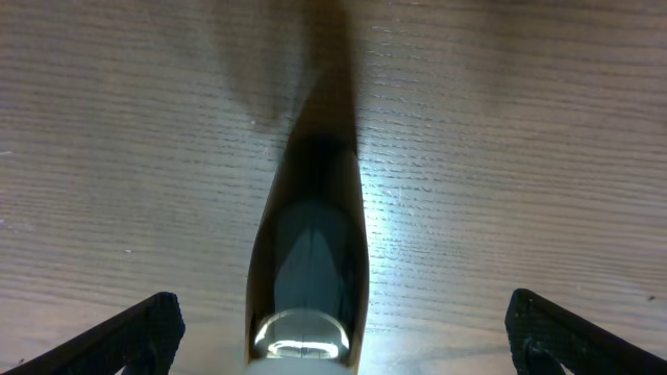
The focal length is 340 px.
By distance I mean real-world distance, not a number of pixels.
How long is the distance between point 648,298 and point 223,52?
10.07 inches

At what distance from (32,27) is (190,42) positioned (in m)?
0.056

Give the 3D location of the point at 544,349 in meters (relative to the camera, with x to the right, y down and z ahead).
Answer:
(0.049, 0.038, 0.079)

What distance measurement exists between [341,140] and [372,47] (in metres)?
0.038

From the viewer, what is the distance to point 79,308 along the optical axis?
7.80 inches

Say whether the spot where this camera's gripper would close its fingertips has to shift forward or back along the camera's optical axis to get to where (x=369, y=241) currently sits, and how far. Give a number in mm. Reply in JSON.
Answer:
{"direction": "forward", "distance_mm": 74}

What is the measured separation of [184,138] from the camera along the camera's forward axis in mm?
142

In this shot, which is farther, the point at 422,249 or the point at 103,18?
the point at 422,249

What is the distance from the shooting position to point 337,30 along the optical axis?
120mm

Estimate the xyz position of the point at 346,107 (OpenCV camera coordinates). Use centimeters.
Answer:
(0.4, -3.2, 13.4)

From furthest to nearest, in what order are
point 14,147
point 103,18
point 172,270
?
1. point 172,270
2. point 14,147
3. point 103,18

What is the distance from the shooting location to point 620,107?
0.440ft

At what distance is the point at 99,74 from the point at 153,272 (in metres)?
0.104

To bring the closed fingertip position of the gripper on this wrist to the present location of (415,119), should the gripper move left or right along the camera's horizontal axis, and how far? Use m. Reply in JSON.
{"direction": "right", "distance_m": 0.033}

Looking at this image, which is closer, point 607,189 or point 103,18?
point 103,18

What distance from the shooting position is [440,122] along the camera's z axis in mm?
138

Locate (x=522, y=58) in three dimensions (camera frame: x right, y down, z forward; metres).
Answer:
(0.069, -0.048, 0.125)

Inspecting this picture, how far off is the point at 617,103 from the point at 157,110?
184 millimetres

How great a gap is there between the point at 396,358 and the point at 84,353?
0.654ft

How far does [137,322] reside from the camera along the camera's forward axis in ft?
0.248

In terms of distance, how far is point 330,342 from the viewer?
0.073m

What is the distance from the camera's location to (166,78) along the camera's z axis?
0.129 m

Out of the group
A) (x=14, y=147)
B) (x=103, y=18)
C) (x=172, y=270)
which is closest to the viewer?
(x=103, y=18)

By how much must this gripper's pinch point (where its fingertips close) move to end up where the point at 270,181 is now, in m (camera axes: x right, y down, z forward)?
(-0.029, -0.037, 0.057)

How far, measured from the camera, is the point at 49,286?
188 millimetres

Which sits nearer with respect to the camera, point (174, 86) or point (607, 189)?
point (174, 86)

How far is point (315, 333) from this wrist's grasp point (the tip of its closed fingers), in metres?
0.023
